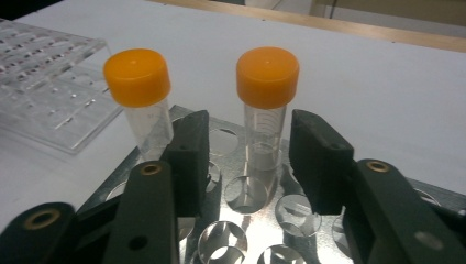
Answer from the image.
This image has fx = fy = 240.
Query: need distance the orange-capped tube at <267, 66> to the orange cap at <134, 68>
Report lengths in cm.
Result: Roughly 4 cm.
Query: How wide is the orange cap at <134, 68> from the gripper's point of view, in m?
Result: Best guess: 0.02 m.
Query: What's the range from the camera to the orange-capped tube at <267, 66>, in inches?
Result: 3 in.
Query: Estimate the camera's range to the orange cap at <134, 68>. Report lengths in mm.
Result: Close to 78 mm.
